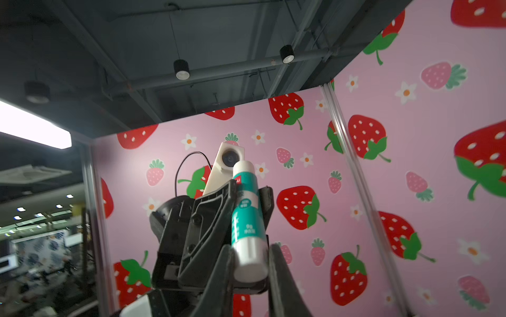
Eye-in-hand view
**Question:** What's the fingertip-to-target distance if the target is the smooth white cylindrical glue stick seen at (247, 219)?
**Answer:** 2 cm

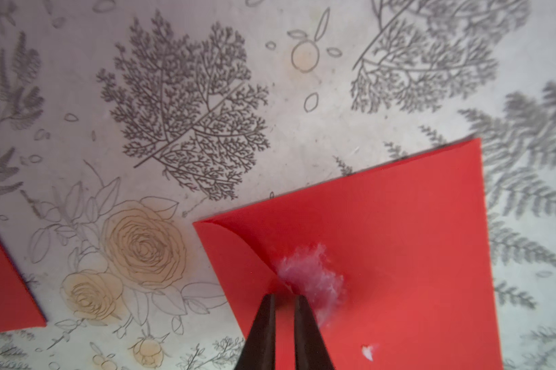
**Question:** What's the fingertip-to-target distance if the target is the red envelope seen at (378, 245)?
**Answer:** 4 cm

